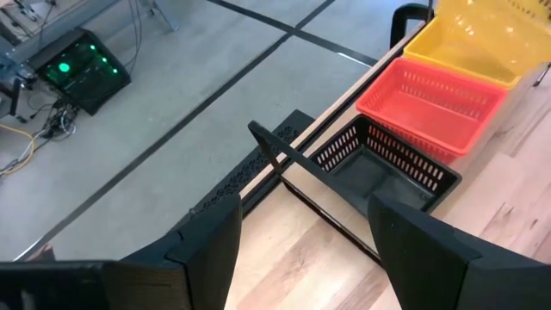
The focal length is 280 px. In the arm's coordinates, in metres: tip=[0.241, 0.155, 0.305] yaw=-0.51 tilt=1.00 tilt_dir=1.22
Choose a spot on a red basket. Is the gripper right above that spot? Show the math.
Red basket: at (435, 106)
Going straight down, the gripper lands: below the picture
Gap right in the picture ≈ 0.180 m
Gap up in the picture ≈ 0.272 m
Picture right, in the arm's axes = (cos(yaw), sin(yaw)) = (cos(-0.51), sin(-0.51)) = (0.873, -0.488)
Picture up, in the arm's axes = (-sin(yaw), cos(yaw)) = (0.488, 0.873)
Move = gap right × picture right + gap up × picture up = 0.180 × (0.873, -0.488) + 0.272 × (0.488, 0.873) = (0.290, 0.150) m
Goal = tip + move = (0.241, 0.155) + (0.290, 0.150) = (0.531, 0.305) m
Length of the move = √(0.290² + 0.150²) = 0.326 m
Lined up (within 0.02 m)? 0.326 ≥ 0.02, so no
